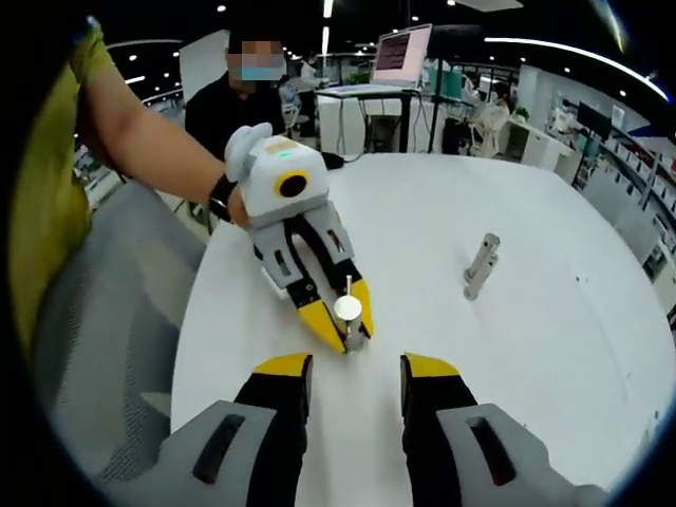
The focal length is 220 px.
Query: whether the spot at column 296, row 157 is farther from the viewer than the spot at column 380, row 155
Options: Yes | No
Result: No
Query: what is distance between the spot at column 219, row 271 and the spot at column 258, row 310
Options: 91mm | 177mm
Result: 91mm
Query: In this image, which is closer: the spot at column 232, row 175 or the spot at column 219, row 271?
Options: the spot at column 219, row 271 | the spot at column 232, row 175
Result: the spot at column 232, row 175
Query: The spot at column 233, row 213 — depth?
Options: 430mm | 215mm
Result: 215mm
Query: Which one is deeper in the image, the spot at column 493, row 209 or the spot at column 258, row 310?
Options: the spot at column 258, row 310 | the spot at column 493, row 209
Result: the spot at column 493, row 209
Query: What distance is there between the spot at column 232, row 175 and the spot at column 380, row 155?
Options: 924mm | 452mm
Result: 452mm
